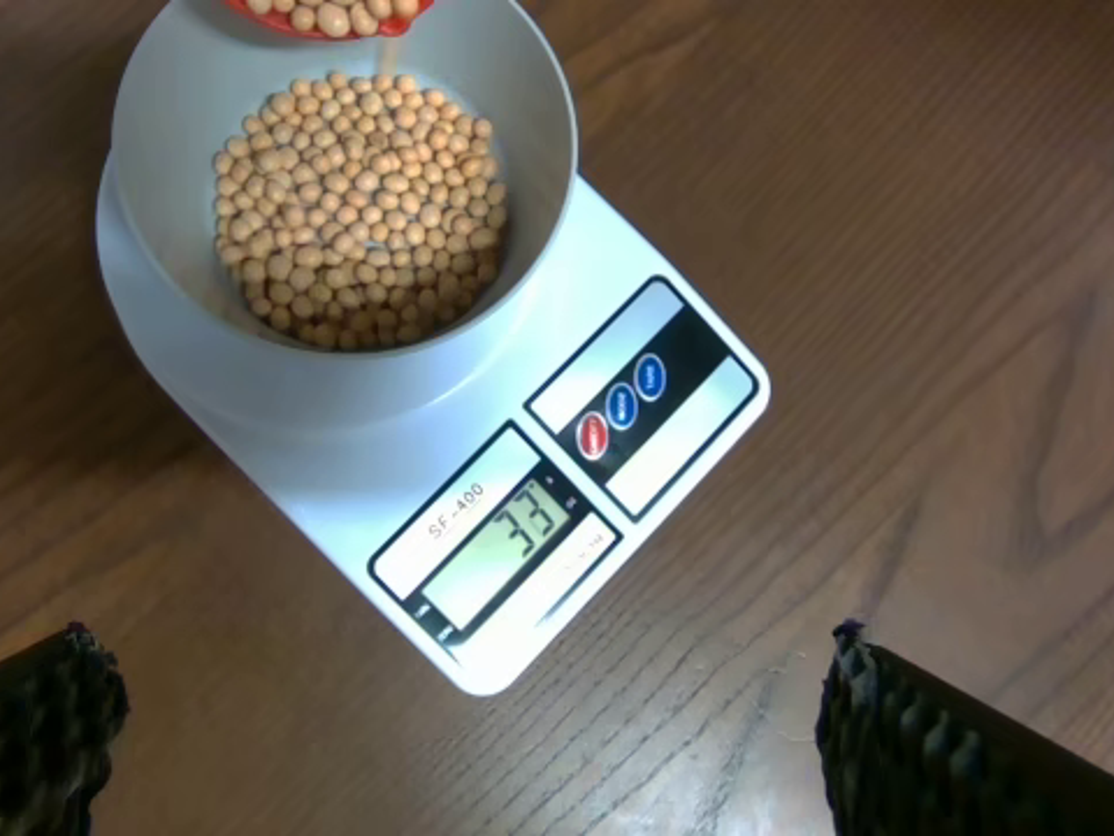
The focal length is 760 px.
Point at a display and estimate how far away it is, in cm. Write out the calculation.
Position in the image: (525, 523)
Endpoints: (439, 609), (551, 497)
Size in the image = √((551 − 439)² + (609 − 497)²) = 158 px
True size ≈ 5.1 cm
Distance = focal length × true size / size in the image = 760 × 5.1 / 158 = 24.5 cm
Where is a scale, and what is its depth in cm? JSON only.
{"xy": [479, 460], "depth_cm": 24.8}
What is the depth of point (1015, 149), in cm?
30.4
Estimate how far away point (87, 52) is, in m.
0.281
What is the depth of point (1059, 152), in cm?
30.5
